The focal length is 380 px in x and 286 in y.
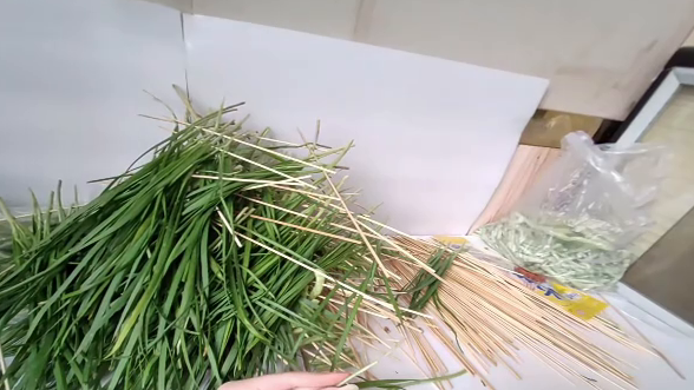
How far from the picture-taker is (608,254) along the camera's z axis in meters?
0.632

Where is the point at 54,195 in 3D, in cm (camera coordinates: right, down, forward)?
(-35.6, 0.5, 48.1)

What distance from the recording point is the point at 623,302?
1.927 feet

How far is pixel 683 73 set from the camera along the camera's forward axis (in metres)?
0.641

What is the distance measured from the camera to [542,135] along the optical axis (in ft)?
2.406

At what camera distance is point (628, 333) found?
1.597ft

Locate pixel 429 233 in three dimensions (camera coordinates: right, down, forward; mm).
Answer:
(167, 104, 761)

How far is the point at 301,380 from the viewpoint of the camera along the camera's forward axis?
23.0 centimetres

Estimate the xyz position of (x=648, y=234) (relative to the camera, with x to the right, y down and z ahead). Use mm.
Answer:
(510, 89, 637)

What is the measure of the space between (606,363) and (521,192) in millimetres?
454

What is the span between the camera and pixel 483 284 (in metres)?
0.557

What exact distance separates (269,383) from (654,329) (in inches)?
23.48

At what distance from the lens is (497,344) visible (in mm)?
426

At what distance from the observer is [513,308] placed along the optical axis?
0.500 meters

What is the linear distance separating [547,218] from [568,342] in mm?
288

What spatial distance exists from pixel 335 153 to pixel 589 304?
490 millimetres
